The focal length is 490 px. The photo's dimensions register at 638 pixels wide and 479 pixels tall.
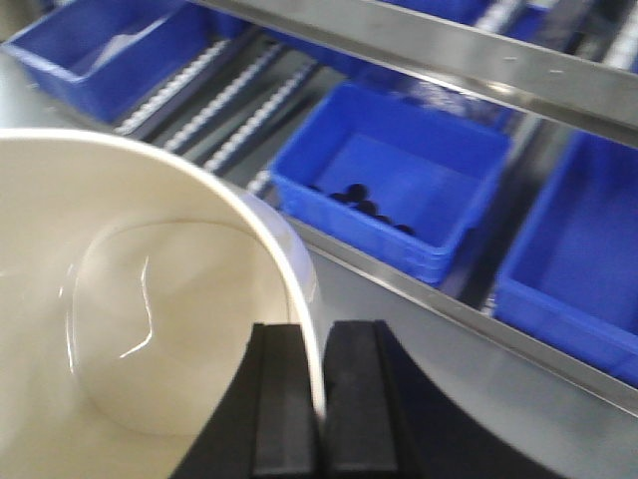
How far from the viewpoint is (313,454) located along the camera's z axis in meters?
0.08

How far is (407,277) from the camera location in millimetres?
1049

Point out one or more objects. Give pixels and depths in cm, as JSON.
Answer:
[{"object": "white bin", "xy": [130, 299], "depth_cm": 20.7}, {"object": "crate", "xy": [388, 181], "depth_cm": 118.6}]

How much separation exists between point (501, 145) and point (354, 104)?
14.90 inches

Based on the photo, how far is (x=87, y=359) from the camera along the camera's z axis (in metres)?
0.21

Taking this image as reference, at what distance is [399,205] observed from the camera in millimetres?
1135

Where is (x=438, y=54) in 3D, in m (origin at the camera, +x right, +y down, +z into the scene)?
(0.142, -0.202, 0.597)

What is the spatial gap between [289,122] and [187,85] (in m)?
0.33

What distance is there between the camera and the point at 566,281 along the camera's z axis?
1021 millimetres

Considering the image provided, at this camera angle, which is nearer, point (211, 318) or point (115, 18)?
point (211, 318)

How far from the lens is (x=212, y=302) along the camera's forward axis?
0.21m

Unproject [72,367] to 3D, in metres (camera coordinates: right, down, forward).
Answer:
(-0.101, 0.059, 0.204)

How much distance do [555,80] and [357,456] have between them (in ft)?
1.87

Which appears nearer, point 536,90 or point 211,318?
point 211,318

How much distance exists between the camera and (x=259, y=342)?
0.11m

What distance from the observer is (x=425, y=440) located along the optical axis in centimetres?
7.4

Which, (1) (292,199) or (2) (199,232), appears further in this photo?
(1) (292,199)

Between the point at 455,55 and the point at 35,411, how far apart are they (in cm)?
56.8
